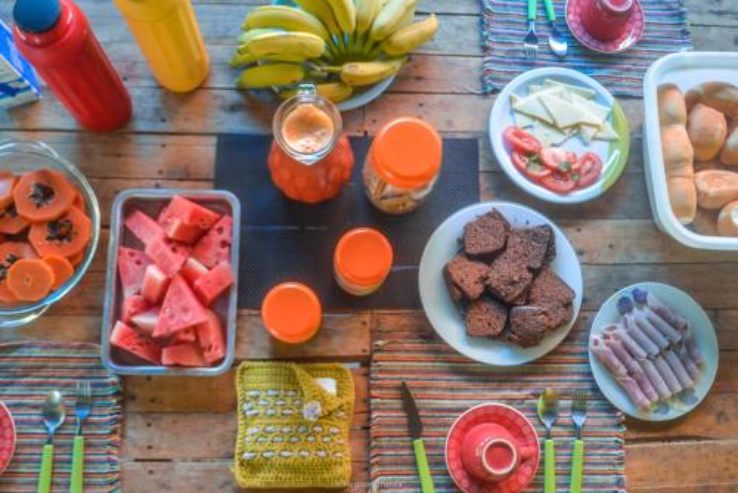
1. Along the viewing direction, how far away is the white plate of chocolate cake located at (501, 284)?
Around 149 cm.
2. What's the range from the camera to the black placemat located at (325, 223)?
Looks like 156 cm.
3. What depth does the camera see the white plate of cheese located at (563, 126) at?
I'd estimate 158 cm.
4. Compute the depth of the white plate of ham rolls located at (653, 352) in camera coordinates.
The white plate of ham rolls located at (653, 352) sits about 150 cm away.
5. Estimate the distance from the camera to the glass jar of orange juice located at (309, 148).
About 142 cm from the camera.
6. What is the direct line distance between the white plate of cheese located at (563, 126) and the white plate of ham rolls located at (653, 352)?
Straight line: 38 cm.
